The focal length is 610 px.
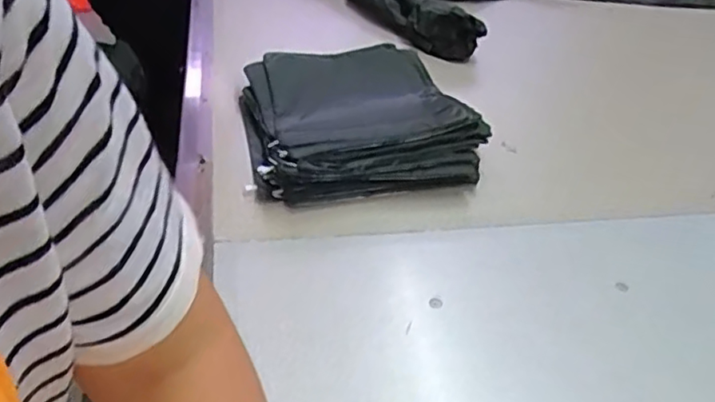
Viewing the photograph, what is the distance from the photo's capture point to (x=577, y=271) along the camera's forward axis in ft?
2.311

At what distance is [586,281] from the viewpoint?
689mm

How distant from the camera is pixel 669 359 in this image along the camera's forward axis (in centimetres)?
60.8

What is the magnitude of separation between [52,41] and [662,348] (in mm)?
613

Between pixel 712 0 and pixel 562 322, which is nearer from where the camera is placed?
pixel 562 322

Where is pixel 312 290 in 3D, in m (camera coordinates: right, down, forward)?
(-0.050, 0.098, 0.668)

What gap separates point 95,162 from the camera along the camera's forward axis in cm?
23.2

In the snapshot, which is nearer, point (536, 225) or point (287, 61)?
point (536, 225)

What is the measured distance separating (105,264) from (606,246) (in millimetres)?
638

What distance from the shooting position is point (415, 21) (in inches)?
45.22

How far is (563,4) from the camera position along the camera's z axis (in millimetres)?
1474

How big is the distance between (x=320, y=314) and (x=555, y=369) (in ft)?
0.788

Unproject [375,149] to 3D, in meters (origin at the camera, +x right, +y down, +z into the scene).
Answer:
(0.022, -0.068, 0.798)

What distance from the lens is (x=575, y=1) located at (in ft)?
4.823

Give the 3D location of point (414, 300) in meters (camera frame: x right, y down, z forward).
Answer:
(0.060, 0.107, 0.656)

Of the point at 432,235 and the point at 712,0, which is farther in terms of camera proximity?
the point at 712,0

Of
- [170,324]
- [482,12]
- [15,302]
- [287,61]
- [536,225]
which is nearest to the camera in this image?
[15,302]

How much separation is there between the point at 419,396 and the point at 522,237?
0.878 ft

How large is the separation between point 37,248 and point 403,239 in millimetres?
558

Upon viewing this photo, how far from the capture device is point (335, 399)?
57.4 centimetres

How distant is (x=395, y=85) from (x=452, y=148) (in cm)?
21.7

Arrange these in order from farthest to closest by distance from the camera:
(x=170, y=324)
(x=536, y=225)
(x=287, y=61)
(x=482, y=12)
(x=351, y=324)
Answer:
(x=482, y=12) > (x=287, y=61) > (x=536, y=225) > (x=351, y=324) > (x=170, y=324)

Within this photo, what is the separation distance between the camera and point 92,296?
0.243 meters
